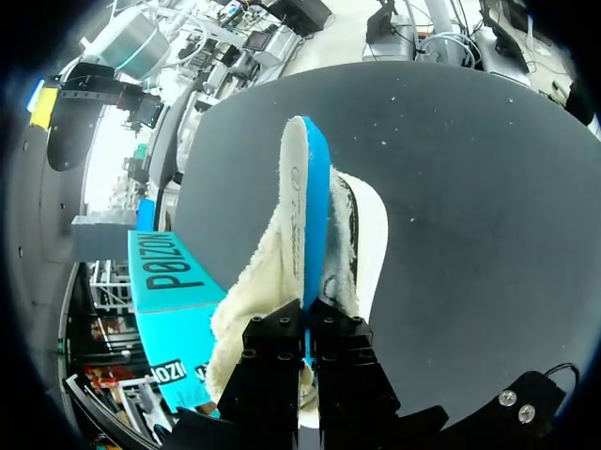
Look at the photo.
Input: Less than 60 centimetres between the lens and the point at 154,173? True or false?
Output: False.
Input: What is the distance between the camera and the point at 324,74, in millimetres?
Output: The depth is 200 millimetres.
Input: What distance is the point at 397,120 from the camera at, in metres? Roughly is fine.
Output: It's roughly 0.15 metres from the lens.
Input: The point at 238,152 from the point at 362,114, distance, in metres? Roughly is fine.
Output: Around 0.22 metres, point to point.
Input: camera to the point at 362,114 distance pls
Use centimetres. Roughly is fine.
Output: Estimated at 17 centimetres.
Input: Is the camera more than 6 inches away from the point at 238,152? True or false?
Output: True.
